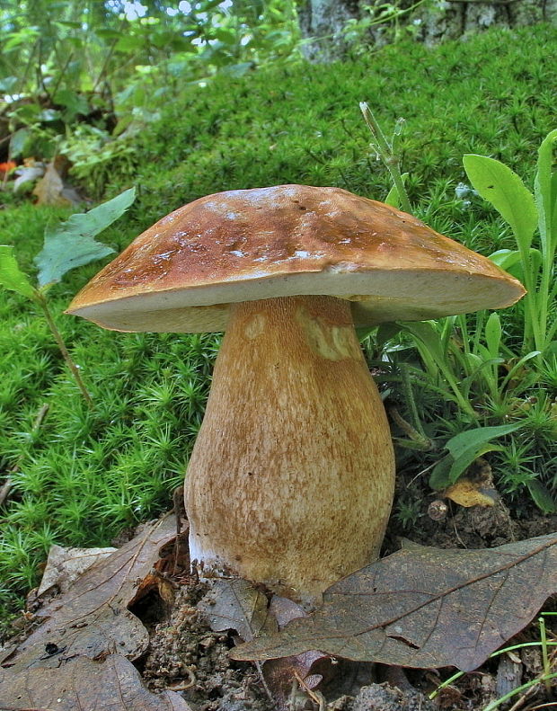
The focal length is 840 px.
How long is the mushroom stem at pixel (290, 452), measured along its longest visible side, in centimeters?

8.3 cm

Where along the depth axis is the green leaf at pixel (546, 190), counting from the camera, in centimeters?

24.6 cm

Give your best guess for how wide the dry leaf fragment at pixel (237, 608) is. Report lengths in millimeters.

15 mm

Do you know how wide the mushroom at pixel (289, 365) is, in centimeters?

12.3 cm

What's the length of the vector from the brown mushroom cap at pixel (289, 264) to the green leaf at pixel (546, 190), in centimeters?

9.7 cm

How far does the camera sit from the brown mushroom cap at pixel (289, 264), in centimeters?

19.2 cm

